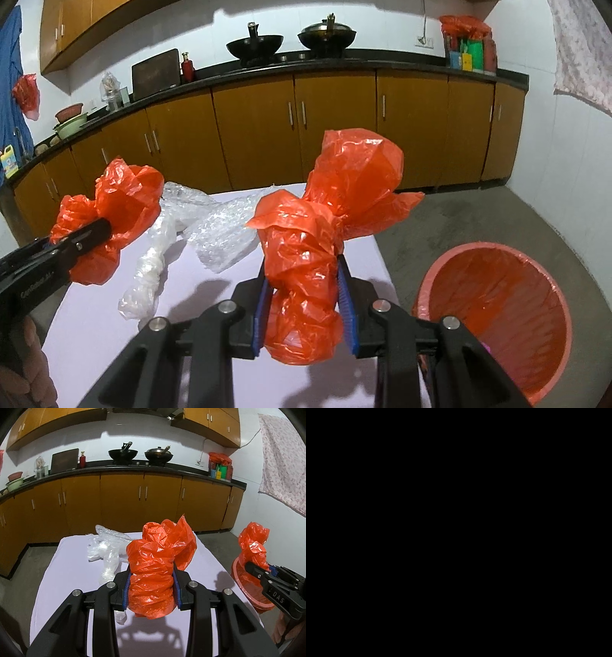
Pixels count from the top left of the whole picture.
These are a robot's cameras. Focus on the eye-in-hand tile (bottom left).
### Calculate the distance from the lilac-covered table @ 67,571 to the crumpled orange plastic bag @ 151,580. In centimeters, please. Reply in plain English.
About 31.9 centimeters.

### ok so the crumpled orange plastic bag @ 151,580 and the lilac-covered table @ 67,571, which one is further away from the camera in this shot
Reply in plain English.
I think the lilac-covered table.

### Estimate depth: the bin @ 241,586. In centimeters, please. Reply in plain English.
I'd say 26.2 centimeters.

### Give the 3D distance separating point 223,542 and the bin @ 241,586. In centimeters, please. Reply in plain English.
Somewhere around 134.8 centimeters.

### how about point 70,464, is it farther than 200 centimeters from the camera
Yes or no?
No.

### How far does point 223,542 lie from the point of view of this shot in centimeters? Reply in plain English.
141.5 centimeters, roughly.

